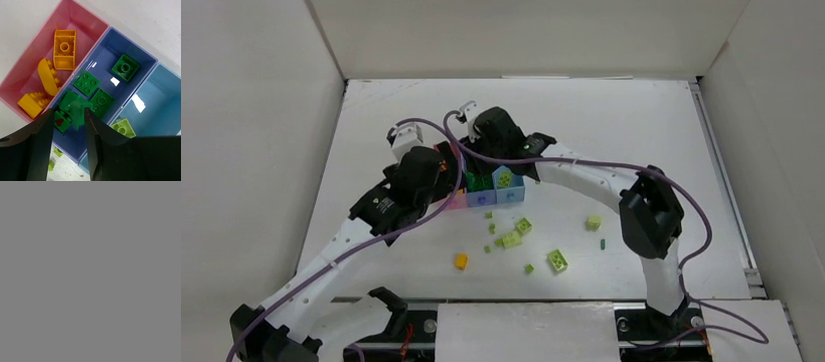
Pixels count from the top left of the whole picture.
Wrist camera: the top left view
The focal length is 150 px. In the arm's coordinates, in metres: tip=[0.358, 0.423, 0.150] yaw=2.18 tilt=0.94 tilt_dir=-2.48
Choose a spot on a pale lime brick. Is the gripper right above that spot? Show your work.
Pale lime brick: pixel (122, 127)
Spot straight below the gripper: (74, 107)
Gap right in the image: about 0.073 m
Gap up in the image: about -0.033 m
Image right, in the arm's axes = (cos(yaw), sin(yaw)) = (cos(2.18), sin(2.18)) = (-0.572, 0.820)
Image up, in the arm's axes = (-sin(yaw), cos(yaw)) = (-0.820, -0.572)
Move = gap right * image right + gap up * image up = 0.073 * (-0.572, 0.820) + (-0.033) * (-0.820, -0.572) = (-0.015, 0.079) m
Target = tip + move = (0.358, 0.423) + (-0.015, 0.079) = (0.343, 0.502) m
Length of the move = sqrt((-0.015)^2 + 0.079^2) = 0.080 m
Lined up (within 0.02 m)? 0.080 >= 0.02, so no
